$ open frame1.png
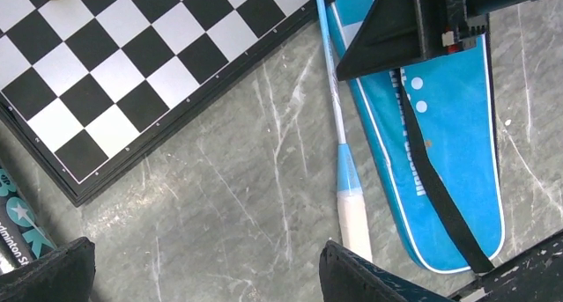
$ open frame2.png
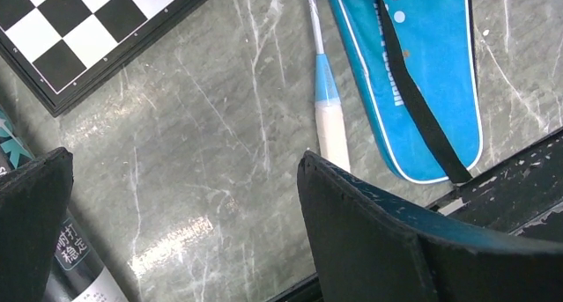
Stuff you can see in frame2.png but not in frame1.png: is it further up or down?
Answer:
down
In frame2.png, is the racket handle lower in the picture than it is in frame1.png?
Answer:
no
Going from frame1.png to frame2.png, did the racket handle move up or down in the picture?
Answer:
up
